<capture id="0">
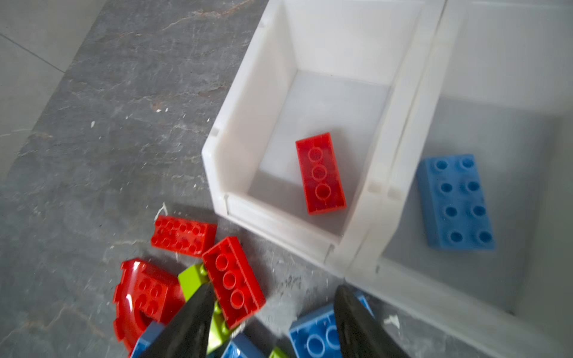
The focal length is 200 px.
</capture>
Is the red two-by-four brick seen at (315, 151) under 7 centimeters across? yes
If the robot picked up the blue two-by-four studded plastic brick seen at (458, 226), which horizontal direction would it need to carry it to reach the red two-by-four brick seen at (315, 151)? left
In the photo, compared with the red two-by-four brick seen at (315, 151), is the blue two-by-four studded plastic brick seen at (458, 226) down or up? down
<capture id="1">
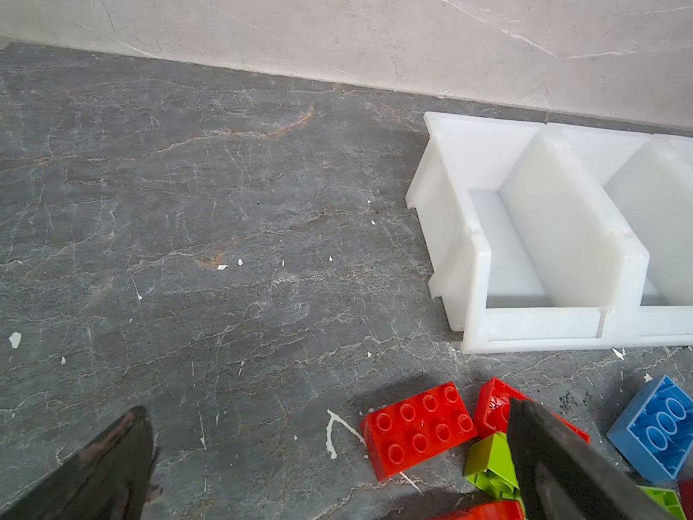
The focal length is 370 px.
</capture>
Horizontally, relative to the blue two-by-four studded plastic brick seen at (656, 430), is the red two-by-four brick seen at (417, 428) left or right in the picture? left
